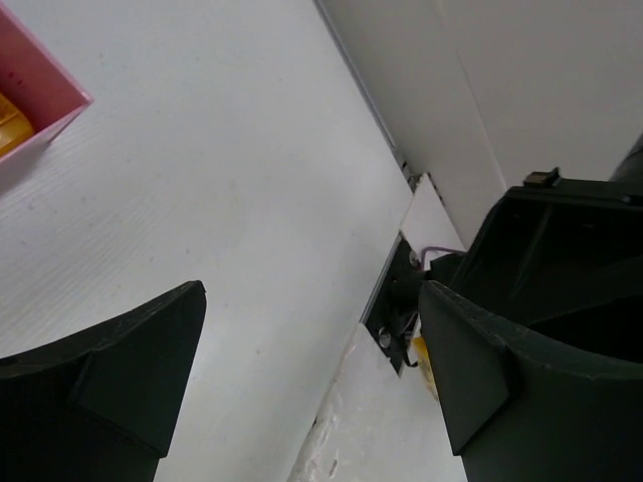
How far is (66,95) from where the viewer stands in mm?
239

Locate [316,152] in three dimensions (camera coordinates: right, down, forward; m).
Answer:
(-0.010, -0.129, 0.536)

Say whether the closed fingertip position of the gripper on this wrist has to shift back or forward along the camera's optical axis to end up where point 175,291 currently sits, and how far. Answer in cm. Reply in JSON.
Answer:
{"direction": "back", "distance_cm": 1.9}

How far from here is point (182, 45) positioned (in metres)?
0.39

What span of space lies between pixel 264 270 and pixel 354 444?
24.8cm

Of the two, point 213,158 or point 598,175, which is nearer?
point 213,158

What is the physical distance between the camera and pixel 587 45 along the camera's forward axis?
0.56 m

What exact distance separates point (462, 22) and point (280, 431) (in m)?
0.63

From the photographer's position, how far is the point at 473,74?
648 millimetres

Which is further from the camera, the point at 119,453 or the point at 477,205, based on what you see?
the point at 477,205

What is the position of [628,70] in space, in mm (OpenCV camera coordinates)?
(442, -256, 565)

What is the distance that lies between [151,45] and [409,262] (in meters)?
0.49

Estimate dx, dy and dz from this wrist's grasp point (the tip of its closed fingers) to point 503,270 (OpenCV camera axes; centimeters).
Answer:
(8.3, -0.6, 1.9)

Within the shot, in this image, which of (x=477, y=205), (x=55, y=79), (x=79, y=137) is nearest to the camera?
(x=55, y=79)

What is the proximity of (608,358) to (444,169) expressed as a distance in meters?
0.75

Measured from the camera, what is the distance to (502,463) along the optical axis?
0.08 metres

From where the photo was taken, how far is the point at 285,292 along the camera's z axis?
0.45 m

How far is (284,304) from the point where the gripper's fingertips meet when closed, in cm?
29.7

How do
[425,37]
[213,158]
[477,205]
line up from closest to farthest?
[213,158] → [425,37] → [477,205]

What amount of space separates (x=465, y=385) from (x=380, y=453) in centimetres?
48.7

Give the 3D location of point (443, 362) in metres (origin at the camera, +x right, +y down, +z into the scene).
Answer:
(0.036, 0.035, 0.119)

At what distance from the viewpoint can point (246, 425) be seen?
0.37 m

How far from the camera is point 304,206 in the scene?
1.629 feet

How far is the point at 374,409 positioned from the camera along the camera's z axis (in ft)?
1.73

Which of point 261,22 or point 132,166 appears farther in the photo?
point 261,22

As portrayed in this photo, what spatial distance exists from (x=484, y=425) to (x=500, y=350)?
0.02 meters

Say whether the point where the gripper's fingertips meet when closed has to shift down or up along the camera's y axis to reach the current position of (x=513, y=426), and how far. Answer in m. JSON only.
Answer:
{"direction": "down", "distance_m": 0.019}
